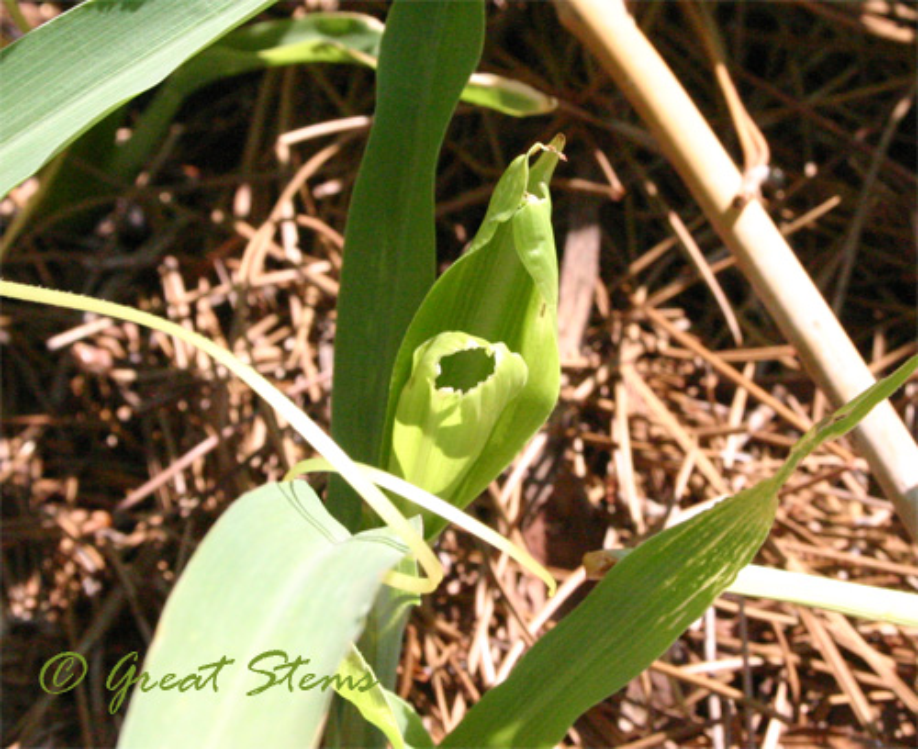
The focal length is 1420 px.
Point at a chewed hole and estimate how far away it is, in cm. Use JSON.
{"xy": [465, 369], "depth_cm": 45.8}
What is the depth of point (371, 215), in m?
0.501
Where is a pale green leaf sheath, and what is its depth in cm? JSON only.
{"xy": [489, 327], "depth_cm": 45.8}
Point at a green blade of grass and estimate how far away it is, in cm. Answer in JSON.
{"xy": [643, 606], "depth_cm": 43.0}
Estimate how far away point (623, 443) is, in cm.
60.8
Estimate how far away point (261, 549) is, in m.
0.374
